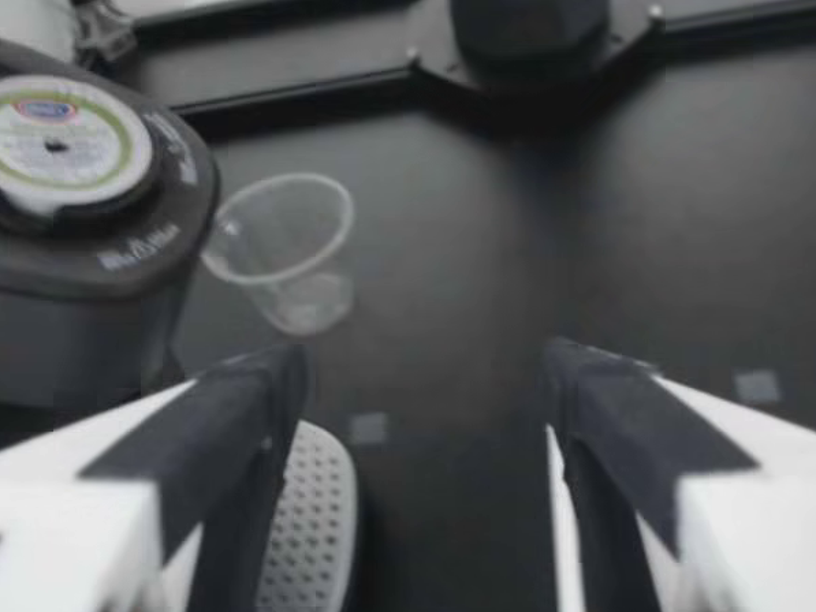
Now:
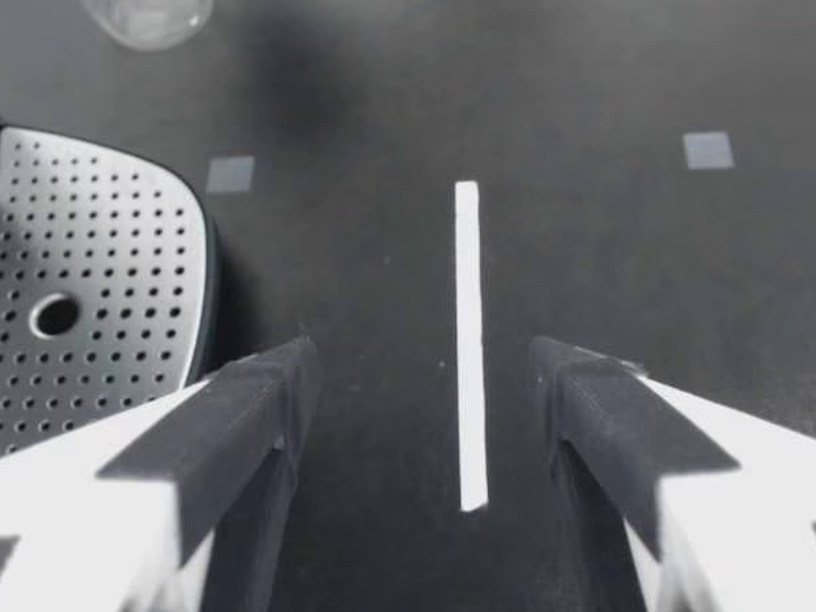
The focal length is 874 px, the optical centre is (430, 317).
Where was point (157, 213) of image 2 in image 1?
[317, 464]
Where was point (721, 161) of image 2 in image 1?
[769, 395]
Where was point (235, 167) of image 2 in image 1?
[372, 423]
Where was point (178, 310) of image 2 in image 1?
[333, 540]
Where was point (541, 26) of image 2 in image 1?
[611, 295]
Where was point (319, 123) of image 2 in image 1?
[437, 384]
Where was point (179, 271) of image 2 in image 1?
[334, 508]
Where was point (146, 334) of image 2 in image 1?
[310, 560]
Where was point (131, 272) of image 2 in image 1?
[299, 512]
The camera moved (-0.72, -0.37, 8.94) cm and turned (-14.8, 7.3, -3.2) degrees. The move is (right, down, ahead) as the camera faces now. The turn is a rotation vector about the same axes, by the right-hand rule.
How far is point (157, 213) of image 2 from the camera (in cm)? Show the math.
In image 1: (317, 464)
Lens distortion: small
With the camera's turn undone = (317, 464) rotated by (14.8, -7.3, 3.2) degrees = (200, 227)
Parallax in x = 200 - 157 = 43 px
Pixels from centre = 200 - 430 = -230 px
Depth = (focal length * move right - pixels from centre * move ahead) / parallax = (874 * (-0.72) - (-230) * 8.94) / 43 = (-629.28 - (-2056.2)) / 43 = 1426.92 / 43 = 33.2 cm
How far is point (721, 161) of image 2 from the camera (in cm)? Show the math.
In image 1: (769, 395)
Lens distortion: small
With the camera's turn undone = (769, 395) rotated by (14.8, -7.3, 3.2) degrees = (649, 184)
Parallax in x = 649 - 721 = -72 px
Pixels from centre = 649 - 430 = 219 px
Depth = (focal length * move right - pixels from centre * move ahead) / parallax = (874 * (-0.72) - 219 * 8.94) / (-72) = (-629.28 - 1957.86) / (-72) = -2587.14 / (-72) = 35.9 cm
